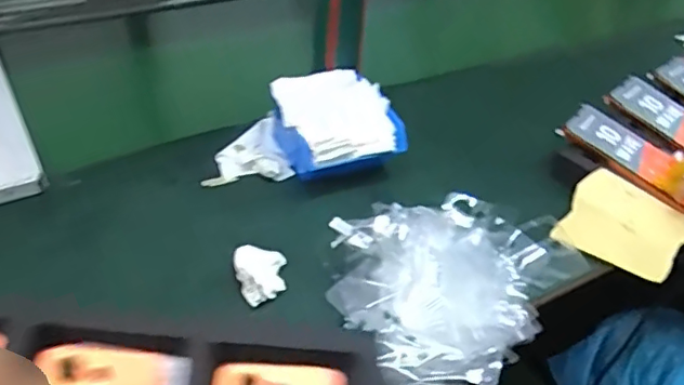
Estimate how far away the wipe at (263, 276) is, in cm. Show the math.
Opposite edges: (254, 245), (254, 308)
Real size ~ 5.9 cm
Size in the image = 308 - 245 = 63 px
Focal length ~ 610 px
Depth = focal length * real size / size in the image = 610 * 5.9 / 63 = 57.1 cm
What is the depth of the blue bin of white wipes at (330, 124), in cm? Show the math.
Opposite edges: (273, 125), (404, 125)
Real size ~ 15.3 cm
Size in the image = 404 - 273 = 131 px
Depth = focal length * real size / size in the image = 610 * 15.3 / 131 = 71.2 cm
